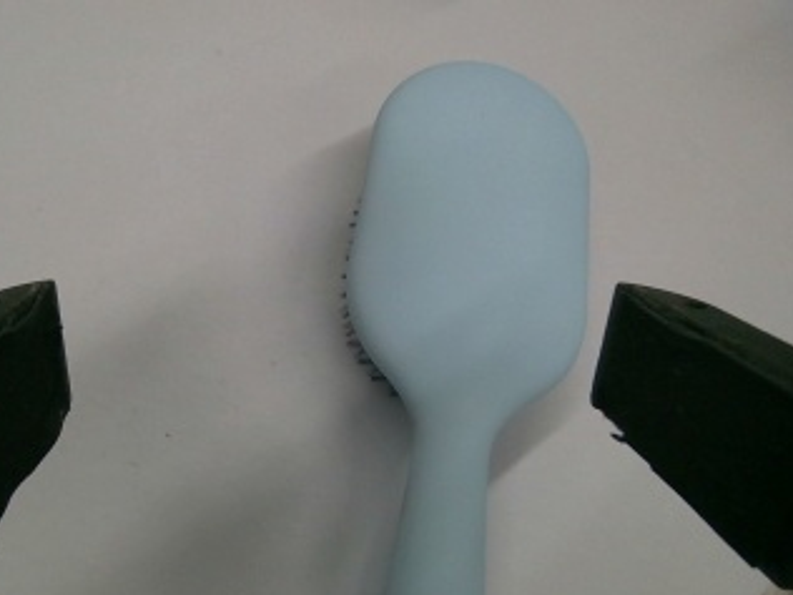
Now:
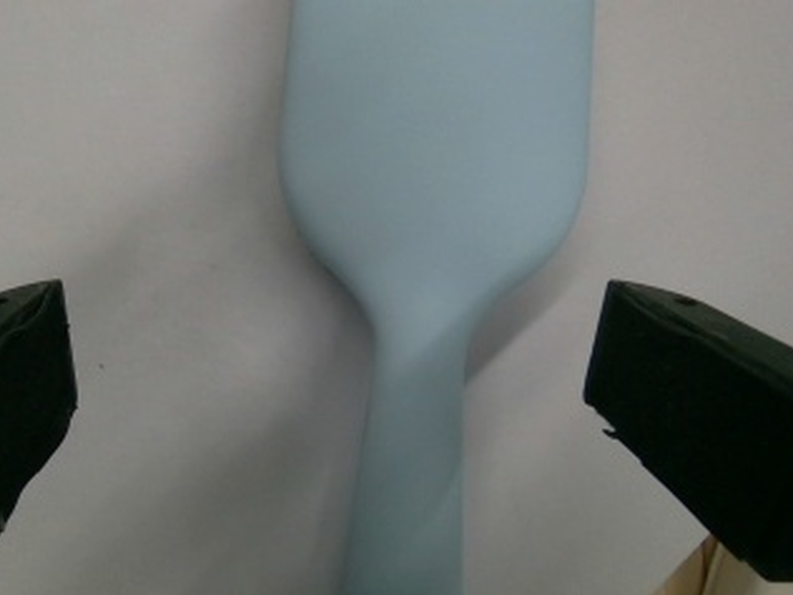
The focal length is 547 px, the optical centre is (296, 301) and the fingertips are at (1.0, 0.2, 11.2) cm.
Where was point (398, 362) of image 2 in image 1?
[435, 450]
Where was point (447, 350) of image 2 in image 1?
[478, 444]
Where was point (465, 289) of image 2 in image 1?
[493, 396]
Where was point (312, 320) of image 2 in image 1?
[355, 420]
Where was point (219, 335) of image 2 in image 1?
[273, 421]
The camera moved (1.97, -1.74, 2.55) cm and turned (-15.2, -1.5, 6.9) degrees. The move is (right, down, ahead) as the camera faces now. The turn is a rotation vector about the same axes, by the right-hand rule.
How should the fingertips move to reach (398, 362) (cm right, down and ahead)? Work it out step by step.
In image 1: (435, 450)
Lens distortion: small
With the camera's turn undone = (435, 450) rotated by (15.2, 1.5, -6.9) degrees = (454, 284)
Shift in y = 284 − 362 = -78 px
Pixels from centre = 284 − 301 = -17 px
Depth = (focal length × move down − pixels from centre × move ahead) / shift = (547 × (-1.74) − (-17) × 2.55) / (-78) = (-951.78 − (-43.35)) / (-78) = -908.43 / (-78) = 11.6 cm
Right of the camera = (x − centre x) × depth / focal length = (398 − 296) × 11.6 / 547 = 2.2 cm
Down from the camera = (y − centre y) × depth / focal length = (362 − 301) × 11.6 / 547 = 1.3 cm
From the fingertips = (right, down, depth) − fingertips = (2.2, 1.3, 11.6) − (1.0, 0.2, 11.2) = (1.2, 1.1, 0.4) cm
Would closing now pinch that exact spot? maybe
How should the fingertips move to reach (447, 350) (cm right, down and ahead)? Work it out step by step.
In image 1: (478, 444)
Lens distortion: small
With the camera's turn undone = (478, 444) rotated by (15.2, 1.5, -6.9) degrees = (496, 274)
Shift in y = 274 − 350 = -76 px
Pixels from centre = 274 − 301 = -27 px
Depth = (focal length × move down − pixels from centre × move ahead) / shift = (547 × (-1.74) − (-27) × 2.55) / (-76) = (-951.78 − (-68.85)) / (-76) = -882.93 / (-76) = 11.6 cm
Right of the camera = (x − centre x) × depth / focal length = (447 − 296) × 11.6 / 547 = 3.2 cm
Down from the camera = (y − centre y) × depth / focal length = (350 − 301) × 11.6 / 547 = 1.0 cm
From the fingertips = (right, down, depth) − fingertips = (3.2, 1.0, 11.6) − (1.0, 0.2, 11.2) = (2.2, 0.8, 0.4) cm
Would closing now pinch that exact spot? maybe
